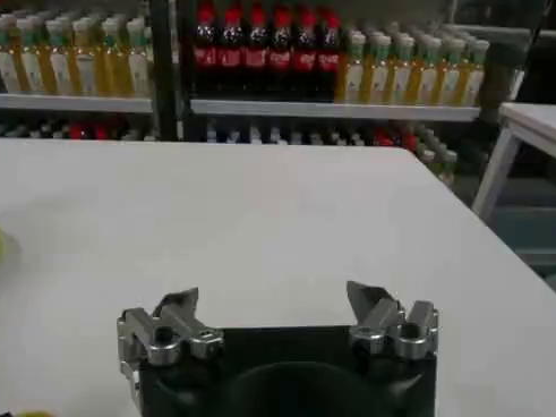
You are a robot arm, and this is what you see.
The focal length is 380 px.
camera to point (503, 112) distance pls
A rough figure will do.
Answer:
about 1029 mm
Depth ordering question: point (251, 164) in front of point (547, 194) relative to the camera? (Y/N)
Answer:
Y
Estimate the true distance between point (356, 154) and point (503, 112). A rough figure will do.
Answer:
about 624 mm
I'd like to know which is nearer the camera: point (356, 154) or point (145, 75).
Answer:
point (356, 154)
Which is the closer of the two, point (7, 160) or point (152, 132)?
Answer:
point (7, 160)
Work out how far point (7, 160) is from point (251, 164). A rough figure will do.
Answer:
about 365 mm
